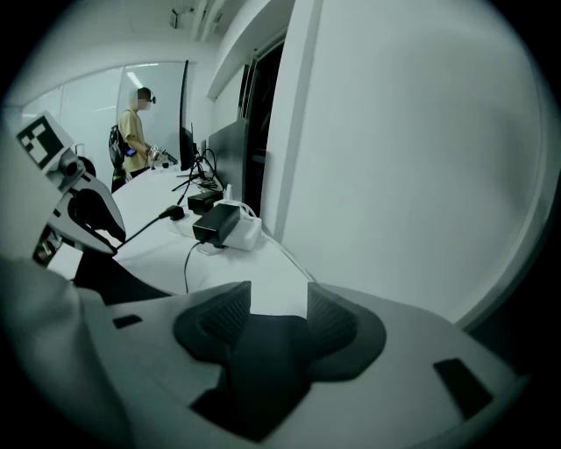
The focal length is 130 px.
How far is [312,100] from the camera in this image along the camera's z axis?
8.73 inches

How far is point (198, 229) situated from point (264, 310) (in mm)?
151

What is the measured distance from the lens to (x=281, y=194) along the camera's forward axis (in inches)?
13.47

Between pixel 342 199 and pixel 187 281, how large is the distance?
29.0 cm

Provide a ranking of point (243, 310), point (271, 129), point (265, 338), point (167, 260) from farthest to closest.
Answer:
point (271, 129)
point (167, 260)
point (265, 338)
point (243, 310)

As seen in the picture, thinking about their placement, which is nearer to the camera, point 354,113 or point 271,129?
point 354,113

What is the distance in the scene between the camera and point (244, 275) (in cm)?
20.0

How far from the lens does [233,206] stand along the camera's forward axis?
251mm

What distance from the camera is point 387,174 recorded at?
0.153m

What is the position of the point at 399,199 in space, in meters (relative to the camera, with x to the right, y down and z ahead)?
(0.163, -0.027, 0.146)

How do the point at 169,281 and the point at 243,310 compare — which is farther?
the point at 169,281

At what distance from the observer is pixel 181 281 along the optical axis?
0.164 m

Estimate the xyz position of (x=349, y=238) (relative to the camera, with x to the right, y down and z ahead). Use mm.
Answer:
(124, 34, 222)

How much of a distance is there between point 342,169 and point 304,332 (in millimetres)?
251

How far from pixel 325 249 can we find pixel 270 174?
24.2 centimetres

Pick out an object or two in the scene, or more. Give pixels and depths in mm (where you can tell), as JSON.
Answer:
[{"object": "wall", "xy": [395, 158], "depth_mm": 138}, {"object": "person", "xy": [135, 131]}]

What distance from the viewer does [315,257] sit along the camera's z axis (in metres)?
0.302

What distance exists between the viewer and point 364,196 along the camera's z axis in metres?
0.189
